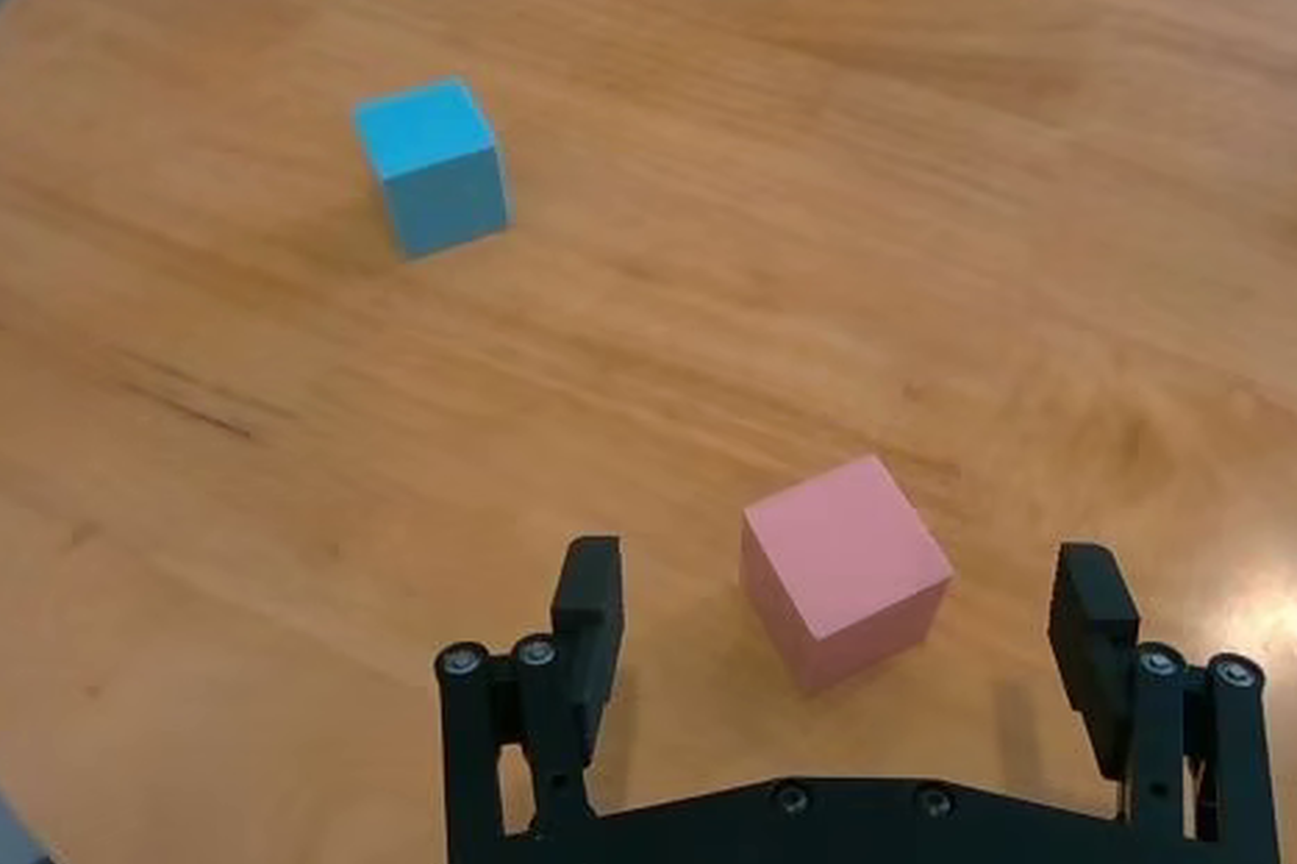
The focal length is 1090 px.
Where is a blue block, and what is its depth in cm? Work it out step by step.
Location: (429, 134)
Edge pixels: (413, 92), (462, 239)
Size in the image = √((462 - 413)² + (239 - 92)²) = 155 px
Real size ≈ 4.1 cm
Depth = focal length × real size / size in the image = 1090 × 4.1 / 155 = 28.8 cm
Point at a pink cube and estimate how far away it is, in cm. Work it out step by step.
Location: (842, 565)
Edge pixels: (801, 484), (886, 653)
Size in the image = √((886 - 801)² + (653 - 484)²) = 189 px
Real size ≈ 3.7 cm
Depth = focal length × real size / size in the image = 1090 × 3.7 / 189 = 21.3 cm
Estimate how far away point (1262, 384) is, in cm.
27.7
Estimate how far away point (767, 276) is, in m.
0.293
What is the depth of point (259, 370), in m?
0.265
